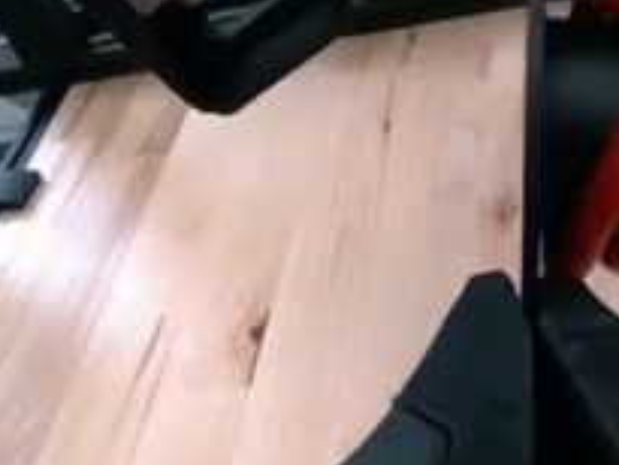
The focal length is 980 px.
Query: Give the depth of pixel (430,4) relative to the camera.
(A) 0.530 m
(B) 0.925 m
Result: A
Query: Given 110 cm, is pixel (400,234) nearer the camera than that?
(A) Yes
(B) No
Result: A
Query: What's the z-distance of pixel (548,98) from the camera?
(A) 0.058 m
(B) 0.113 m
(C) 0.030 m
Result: B
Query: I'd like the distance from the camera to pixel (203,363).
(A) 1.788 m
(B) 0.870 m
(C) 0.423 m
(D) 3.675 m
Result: C
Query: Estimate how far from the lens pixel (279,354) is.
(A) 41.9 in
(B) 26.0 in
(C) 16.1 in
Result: C
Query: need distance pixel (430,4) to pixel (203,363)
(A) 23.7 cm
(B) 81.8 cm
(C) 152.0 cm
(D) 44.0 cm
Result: A
